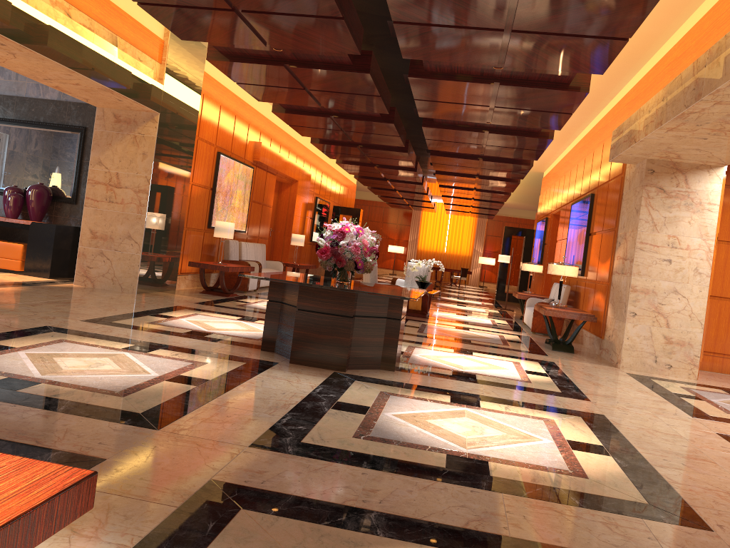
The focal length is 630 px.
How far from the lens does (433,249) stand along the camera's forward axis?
32930 millimetres

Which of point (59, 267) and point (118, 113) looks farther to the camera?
point (59, 267)

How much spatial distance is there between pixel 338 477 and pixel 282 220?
14.5 meters

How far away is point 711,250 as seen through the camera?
26.3 ft

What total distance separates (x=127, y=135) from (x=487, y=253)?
82.6ft

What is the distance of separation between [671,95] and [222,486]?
5662mm

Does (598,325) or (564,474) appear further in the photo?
(598,325)

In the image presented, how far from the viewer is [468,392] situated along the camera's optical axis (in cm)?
541

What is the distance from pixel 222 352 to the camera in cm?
577

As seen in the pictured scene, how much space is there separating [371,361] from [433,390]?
0.79m

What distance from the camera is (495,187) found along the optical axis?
17.5 metres

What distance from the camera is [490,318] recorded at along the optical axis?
1340 cm

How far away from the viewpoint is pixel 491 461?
3594 mm

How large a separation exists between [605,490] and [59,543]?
2624 mm

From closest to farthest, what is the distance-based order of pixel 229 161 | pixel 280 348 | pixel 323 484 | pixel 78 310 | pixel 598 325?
pixel 323 484 → pixel 280 348 → pixel 78 310 → pixel 598 325 → pixel 229 161

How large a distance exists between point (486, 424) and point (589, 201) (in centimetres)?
767

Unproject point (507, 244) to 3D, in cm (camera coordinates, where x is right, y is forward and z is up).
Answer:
(479, 2115, 14)

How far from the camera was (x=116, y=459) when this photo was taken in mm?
2903

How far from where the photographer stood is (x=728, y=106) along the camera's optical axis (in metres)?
5.48

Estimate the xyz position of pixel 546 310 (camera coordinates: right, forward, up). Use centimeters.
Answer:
(258, 899, -88)

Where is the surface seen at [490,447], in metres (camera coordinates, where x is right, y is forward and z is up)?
(0.77, 3.88, -1.22)

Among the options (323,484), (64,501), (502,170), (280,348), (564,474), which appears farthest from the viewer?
(502,170)

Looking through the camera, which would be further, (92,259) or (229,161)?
(229,161)
